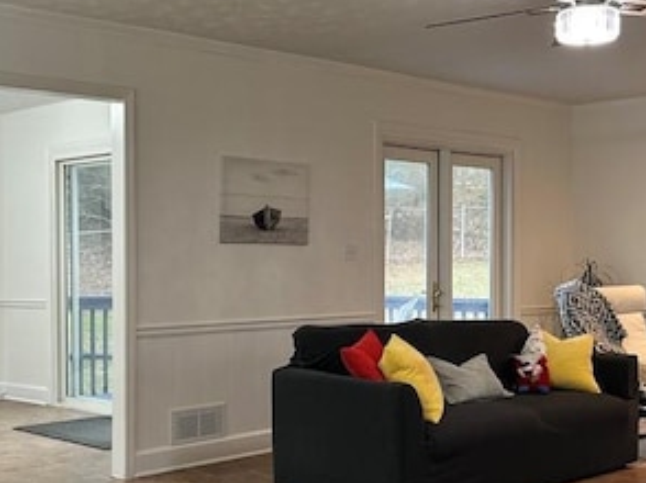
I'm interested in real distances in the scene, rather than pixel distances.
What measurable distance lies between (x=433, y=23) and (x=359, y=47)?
74 cm

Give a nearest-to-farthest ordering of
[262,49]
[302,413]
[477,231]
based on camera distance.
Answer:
[302,413] → [262,49] → [477,231]

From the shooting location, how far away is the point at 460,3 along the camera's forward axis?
522 centimetres

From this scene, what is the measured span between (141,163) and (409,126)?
2297 millimetres

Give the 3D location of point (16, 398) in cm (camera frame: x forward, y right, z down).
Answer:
(883, -265, 136)

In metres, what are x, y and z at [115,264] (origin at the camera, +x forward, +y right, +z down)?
(5.77, -1.16, 0.13)

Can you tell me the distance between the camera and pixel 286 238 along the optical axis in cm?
656

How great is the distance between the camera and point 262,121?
6.45 metres

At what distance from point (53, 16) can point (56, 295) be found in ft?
11.7

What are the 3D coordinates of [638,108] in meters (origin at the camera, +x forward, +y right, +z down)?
(8.35, 2.48, -1.04)

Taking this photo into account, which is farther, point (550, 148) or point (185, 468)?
point (550, 148)

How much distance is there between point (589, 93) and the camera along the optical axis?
8.08 m

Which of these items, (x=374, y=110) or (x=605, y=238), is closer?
(x=374, y=110)

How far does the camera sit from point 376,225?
23.5ft

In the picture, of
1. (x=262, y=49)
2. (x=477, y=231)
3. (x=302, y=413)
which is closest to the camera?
(x=302, y=413)

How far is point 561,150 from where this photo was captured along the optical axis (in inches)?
343

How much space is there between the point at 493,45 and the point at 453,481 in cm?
271

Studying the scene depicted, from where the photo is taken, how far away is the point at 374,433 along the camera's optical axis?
186 inches

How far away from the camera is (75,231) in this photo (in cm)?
849

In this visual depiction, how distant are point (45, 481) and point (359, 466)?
6.16ft

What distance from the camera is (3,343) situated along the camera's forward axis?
8.98m

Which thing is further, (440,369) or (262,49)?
(262,49)

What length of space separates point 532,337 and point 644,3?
243 cm
